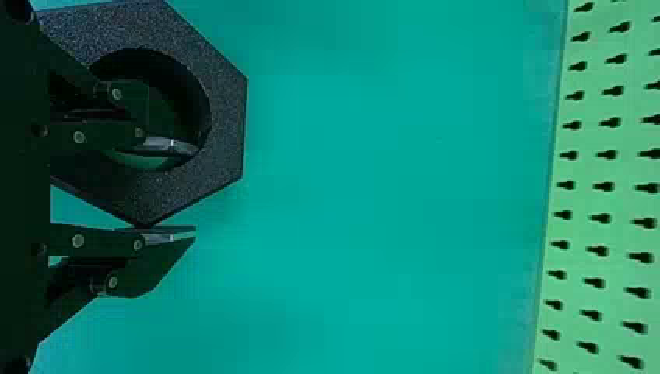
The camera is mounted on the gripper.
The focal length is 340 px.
The camera sees the spot at [621, 250] at a depth of 19.5 inches.
The camera sees the spot at [533, 228] at a depth of 22.2 inches.
The camera sees the spot at [511, 268] at a depth of 21.7 inches.
The camera sees the spot at [494, 175] at a depth of 21.0 inches.
The camera sees the spot at [598, 38] at a depth of 21.2 inches.
